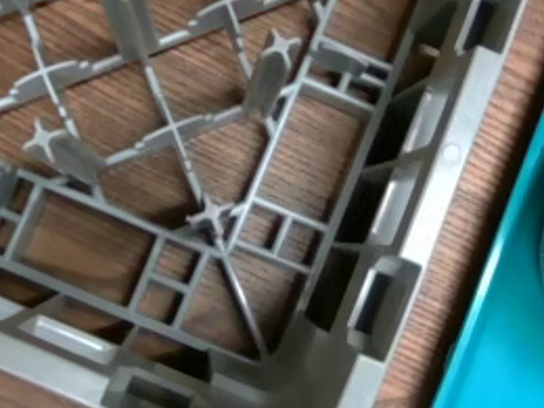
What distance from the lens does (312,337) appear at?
23.9 cm

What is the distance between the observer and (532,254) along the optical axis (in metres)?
0.300

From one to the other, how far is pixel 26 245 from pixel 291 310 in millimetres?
112

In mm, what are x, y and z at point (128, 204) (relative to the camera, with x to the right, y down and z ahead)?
(-60, 0, 283)

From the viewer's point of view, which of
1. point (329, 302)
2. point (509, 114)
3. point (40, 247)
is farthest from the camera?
point (509, 114)

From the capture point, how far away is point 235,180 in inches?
11.26

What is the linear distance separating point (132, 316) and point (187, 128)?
0.259 feet

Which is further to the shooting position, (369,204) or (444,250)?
(444,250)

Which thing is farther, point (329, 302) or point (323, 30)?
point (323, 30)

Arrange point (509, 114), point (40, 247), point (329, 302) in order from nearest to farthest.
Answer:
point (329, 302) < point (40, 247) < point (509, 114)

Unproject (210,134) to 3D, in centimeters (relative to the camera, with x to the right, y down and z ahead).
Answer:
(-2.6, -2.9, 28.6)

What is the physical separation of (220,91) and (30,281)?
111 mm

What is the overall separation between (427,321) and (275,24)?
14.4 cm

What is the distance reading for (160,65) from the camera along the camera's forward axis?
0.288m

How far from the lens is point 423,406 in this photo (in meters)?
0.294

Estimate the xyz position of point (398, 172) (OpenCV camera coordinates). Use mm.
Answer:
(40, -10, 219)

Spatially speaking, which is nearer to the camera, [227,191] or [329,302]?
[329,302]

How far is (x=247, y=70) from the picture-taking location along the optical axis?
0.286 metres

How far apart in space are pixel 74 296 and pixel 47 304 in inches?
0.46

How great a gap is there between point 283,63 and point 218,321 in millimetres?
121

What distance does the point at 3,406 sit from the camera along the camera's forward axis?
0.277 metres

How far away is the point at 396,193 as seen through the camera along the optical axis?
216mm

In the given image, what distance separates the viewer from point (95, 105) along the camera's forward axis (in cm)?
28.5
